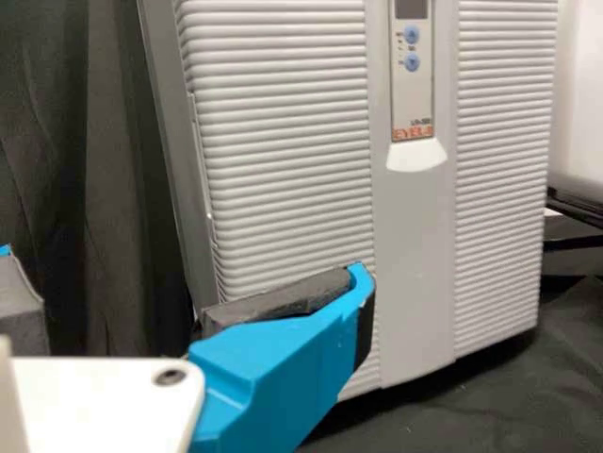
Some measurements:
Need depth of the spot at <197, 158> from the camera.
300 mm
Give me the depth of the spot at <387, 52>.
305 mm
Give me the depth of the spot at <498, 390>.
411 mm
Please tell me the depth of the spot at <364, 249> as seen from the camera.
331 mm
